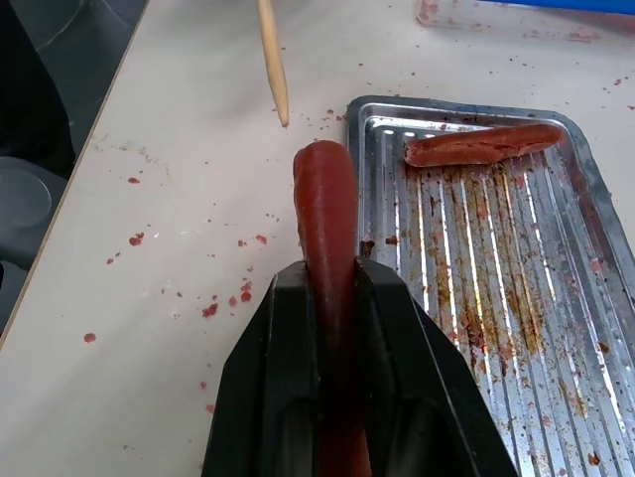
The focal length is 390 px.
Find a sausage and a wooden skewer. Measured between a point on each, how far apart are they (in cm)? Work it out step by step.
Sausage: pixel (488, 146), depth ≈ 20.9 cm
Wooden skewer: pixel (270, 52), depth ≈ 13.0 cm
Gap in the image plane ≈ 11.0 cm
Depth gap = 20.9 - 13.0 = 7.9 cm
Total distance = sqrt(gap in the image plane^2 + depth gap^2) = sqrt(11.0^2 + 7.9^2) = 13.5 cm
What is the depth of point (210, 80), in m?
0.243
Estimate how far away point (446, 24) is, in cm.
28.7
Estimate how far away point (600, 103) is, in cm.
25.9
